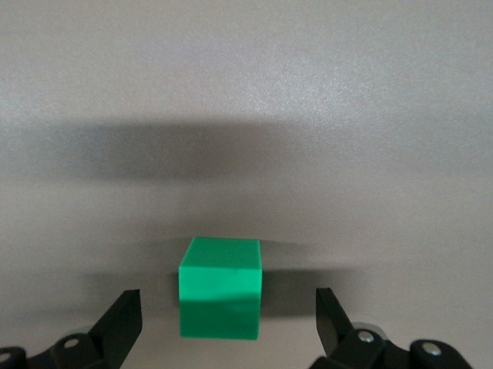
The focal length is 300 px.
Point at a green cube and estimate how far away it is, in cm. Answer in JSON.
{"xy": [221, 288], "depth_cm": 12.5}
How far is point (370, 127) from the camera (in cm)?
14.2
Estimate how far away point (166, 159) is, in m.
0.14
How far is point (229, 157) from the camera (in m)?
0.14
